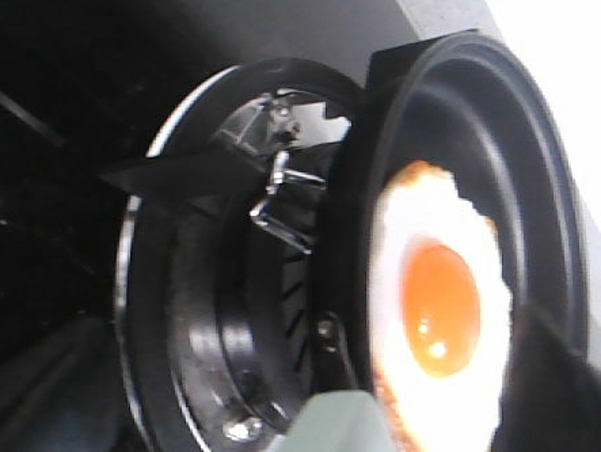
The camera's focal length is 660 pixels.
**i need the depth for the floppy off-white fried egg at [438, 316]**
~20.3cm

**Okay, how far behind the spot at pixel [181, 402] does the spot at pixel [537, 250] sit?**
~7.5cm

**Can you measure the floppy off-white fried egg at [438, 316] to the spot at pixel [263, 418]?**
~6.9cm

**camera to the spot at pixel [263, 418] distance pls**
~22.4cm

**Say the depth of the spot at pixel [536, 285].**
~27.9cm

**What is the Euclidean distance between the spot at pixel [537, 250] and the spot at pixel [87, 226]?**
~18.1cm

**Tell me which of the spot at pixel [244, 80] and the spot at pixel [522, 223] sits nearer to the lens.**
the spot at pixel [244, 80]

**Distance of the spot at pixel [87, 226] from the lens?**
~19.4cm

